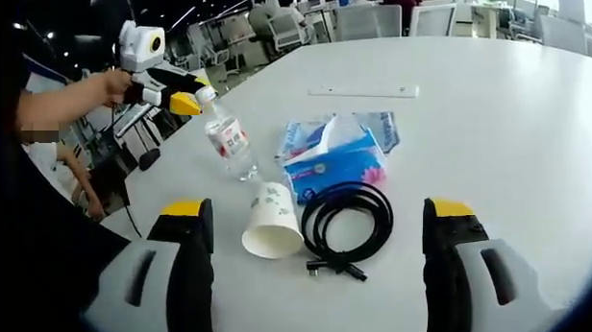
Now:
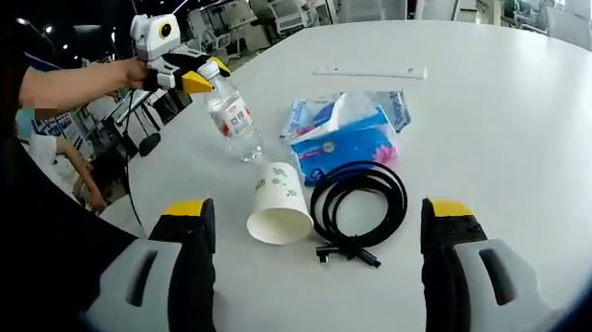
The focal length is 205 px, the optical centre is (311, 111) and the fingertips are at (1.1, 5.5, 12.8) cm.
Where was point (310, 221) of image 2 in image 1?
[301, 237]
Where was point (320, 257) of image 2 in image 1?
[310, 271]
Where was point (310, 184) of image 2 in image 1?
[302, 203]
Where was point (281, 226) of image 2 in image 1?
[274, 242]
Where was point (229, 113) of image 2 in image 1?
[225, 136]
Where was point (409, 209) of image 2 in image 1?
[395, 227]
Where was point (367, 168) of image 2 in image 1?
[356, 188]
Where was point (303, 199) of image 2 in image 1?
[295, 217]
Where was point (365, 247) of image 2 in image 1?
[353, 262]
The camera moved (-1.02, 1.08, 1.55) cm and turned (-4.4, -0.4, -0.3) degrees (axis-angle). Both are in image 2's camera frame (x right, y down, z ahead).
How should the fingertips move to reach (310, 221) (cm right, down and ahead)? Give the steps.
Same point in image 1: (301, 237)
Lens distortion: too large to triangulate
Depth by eye ~ 18.9 cm
Right of the camera ~ -0.1 cm
Down from the camera ~ 11.4 cm
From the fingertips = (right, down, depth) - fingertips = (-0.1, 11.4, 18.9) - (1.1, 5.5, 12.8) = (-1.2, 5.9, 6.1) cm
Between the fingers? no
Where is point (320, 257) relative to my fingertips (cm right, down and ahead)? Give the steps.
Same point in image 1: (310, 271)
Lens distortion: too large to triangulate
Depth by eye ~ 17.3 cm
Right of the camera ~ 0.9 cm
Down from the camera ~ 15.3 cm
From the fingertips = (right, down, depth) - fingertips = (0.9, 15.3, 17.3) - (1.1, 5.5, 12.8) = (-0.2, 9.8, 4.5) cm
Between the fingers? no
